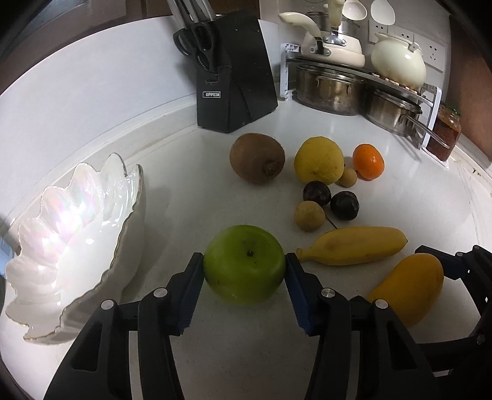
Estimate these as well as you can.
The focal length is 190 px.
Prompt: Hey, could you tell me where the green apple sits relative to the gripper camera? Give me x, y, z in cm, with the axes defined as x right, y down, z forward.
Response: 0.0, 2.7, 9.7

